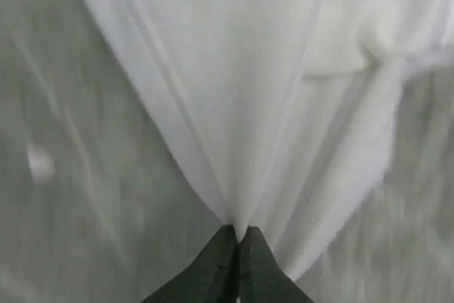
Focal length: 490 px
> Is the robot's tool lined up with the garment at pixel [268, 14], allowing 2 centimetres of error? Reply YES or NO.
NO
